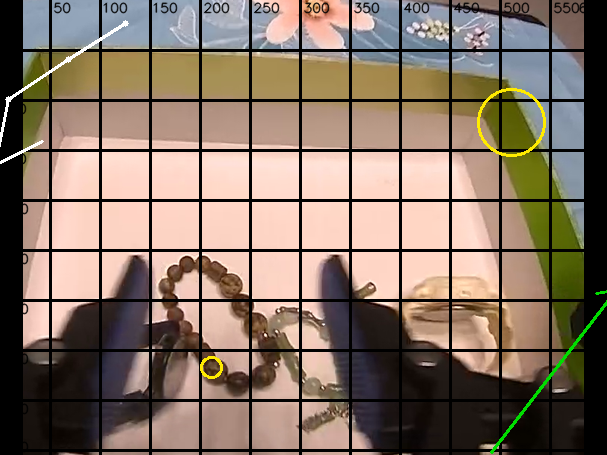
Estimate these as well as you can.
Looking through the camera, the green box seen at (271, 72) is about two hundred twenty-nine millimetres away.
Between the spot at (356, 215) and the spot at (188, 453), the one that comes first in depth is the spot at (188, 453).
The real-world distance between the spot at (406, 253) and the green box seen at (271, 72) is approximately one hundred twenty-seven millimetres.
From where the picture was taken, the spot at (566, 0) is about one thousand five hundred eighty-three millimetres away.
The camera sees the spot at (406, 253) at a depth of two hundred sixty-three millimetres.
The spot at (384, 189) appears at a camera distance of two hundred eighty-three millimetres.
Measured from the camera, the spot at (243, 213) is two hundred fifty-six millimetres away.
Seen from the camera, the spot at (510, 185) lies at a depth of two hundred fifty-six millimetres.
